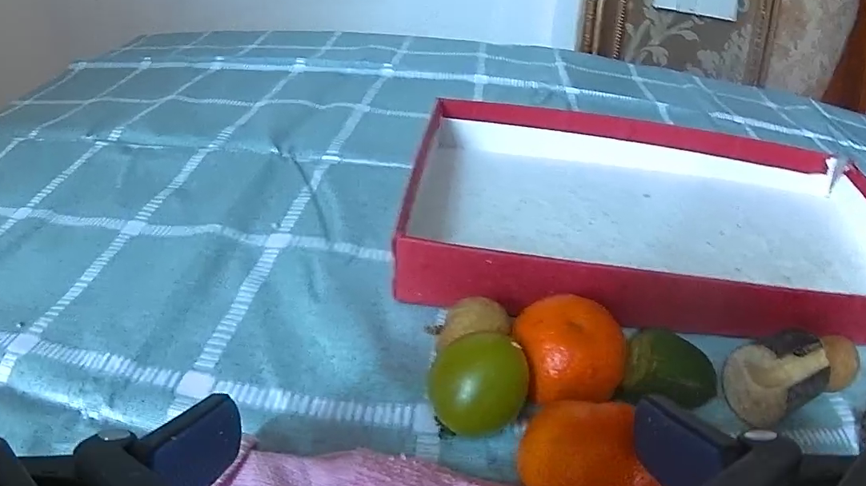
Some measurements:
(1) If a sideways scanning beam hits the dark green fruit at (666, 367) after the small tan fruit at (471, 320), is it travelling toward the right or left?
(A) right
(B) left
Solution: (A)
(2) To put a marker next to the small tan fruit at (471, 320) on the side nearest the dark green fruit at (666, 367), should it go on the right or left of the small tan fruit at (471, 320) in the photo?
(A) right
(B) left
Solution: (A)
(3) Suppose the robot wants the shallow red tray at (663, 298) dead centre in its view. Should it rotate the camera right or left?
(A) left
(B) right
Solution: (B)
